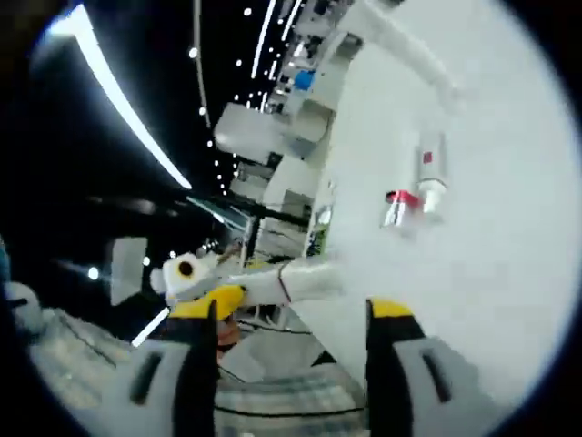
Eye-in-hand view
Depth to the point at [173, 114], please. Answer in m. 2.55 m
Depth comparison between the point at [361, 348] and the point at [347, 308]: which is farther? the point at [347, 308]
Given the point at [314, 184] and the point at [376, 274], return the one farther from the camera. the point at [314, 184]
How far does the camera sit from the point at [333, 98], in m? 2.43 m
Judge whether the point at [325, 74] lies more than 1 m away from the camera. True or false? true
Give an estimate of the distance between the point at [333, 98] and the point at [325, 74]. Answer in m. 0.49 m
